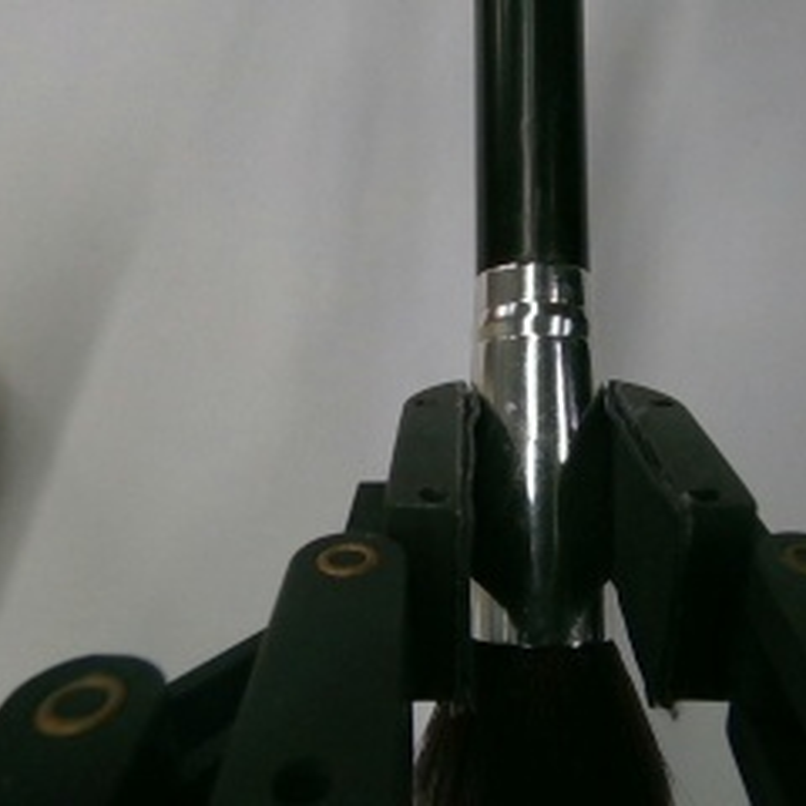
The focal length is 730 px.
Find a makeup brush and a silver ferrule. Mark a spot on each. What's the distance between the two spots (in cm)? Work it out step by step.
Makeup brush: pixel (545, 740), depth ≈ 7.6 cm
Silver ferrule: pixel (535, 602), depth ≈ 8.2 cm
Offset across the image ≈ 1.3 cm
Depth offset = 8.2 − 7.6 = 0.6 cm
Straight-line distance = √(offset across the image² + depth offset²) = √(1.3² + 0.6²) = 1.4 cm
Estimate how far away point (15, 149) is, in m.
0.20
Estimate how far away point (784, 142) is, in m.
0.17
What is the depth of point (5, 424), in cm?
18.8
